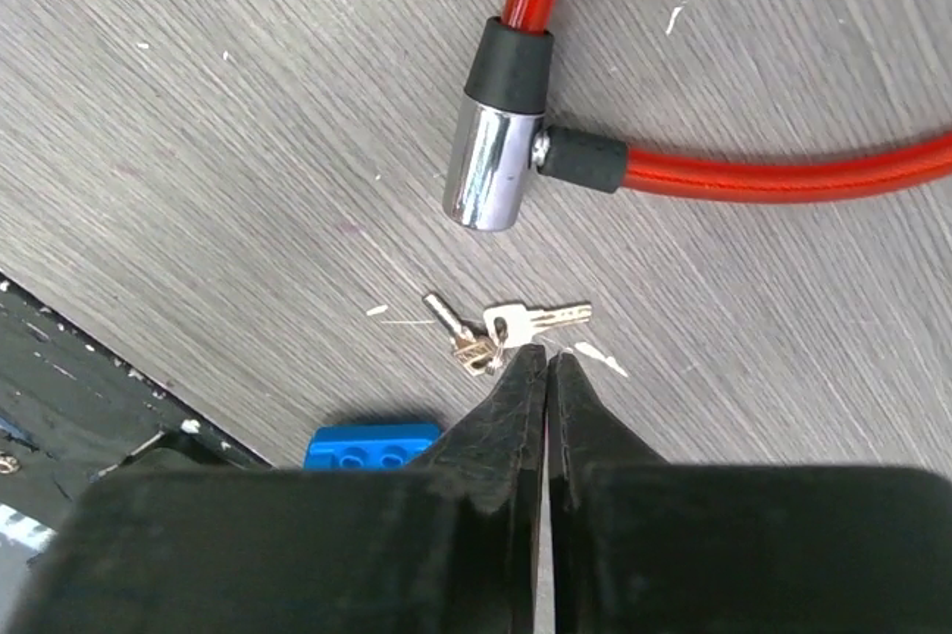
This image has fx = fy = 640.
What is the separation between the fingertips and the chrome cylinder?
about 7 cm
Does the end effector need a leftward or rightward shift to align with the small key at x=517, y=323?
left
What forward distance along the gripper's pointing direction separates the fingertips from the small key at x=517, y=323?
about 6 cm
